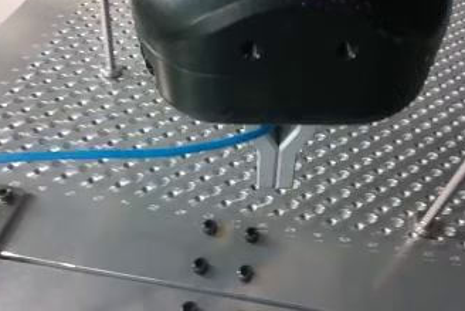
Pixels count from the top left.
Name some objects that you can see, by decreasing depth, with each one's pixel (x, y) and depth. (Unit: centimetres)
- black bolt: [251, 235], 30.2 cm
- black bolt: [210, 227], 30.0 cm
- black bolt: [244, 273], 28.1 cm
- black bolt: [200, 266], 28.1 cm

